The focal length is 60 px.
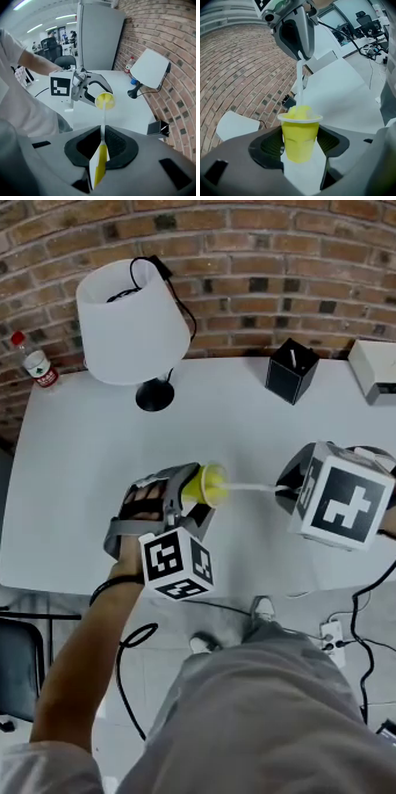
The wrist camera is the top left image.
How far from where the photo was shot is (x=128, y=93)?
44.8cm

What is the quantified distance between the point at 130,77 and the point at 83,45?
0.71 m

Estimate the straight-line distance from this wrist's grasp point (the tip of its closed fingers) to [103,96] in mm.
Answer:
110

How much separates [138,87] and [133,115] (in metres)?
0.21

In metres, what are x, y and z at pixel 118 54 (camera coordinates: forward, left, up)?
(0.756, -0.308, 0.696)

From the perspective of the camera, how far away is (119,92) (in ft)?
1.51

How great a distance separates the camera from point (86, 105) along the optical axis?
0.38 metres

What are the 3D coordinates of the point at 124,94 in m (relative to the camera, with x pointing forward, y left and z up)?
(0.449, -0.220, 0.027)

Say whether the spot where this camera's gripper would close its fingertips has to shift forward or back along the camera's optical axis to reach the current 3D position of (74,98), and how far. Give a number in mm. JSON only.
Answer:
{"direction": "forward", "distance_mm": 88}

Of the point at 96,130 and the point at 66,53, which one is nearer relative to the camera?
the point at 96,130

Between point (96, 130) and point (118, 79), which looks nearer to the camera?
point (96, 130)

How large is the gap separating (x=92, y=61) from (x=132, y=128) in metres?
0.92

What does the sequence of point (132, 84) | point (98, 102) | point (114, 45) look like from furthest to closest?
point (114, 45) > point (132, 84) > point (98, 102)

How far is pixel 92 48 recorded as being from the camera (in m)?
0.62

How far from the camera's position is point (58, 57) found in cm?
84.1

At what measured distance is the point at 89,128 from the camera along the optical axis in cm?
9.6

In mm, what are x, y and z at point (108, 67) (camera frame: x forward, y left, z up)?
(895, -171, 522)

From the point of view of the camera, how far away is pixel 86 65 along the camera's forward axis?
0.82 meters

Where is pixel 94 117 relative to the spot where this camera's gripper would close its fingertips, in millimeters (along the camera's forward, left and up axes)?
(230, 26, -67)

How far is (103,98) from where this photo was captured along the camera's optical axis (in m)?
0.20

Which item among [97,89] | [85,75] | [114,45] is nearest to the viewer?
[85,75]

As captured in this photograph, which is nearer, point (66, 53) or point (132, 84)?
point (132, 84)

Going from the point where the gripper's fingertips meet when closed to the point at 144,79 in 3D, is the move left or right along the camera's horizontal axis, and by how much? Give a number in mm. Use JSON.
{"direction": "right", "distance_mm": 232}

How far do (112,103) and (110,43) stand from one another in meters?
0.85

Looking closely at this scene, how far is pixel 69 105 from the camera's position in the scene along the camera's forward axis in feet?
3.96

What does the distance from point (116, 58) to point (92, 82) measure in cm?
96.0

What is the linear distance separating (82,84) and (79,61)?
785 mm
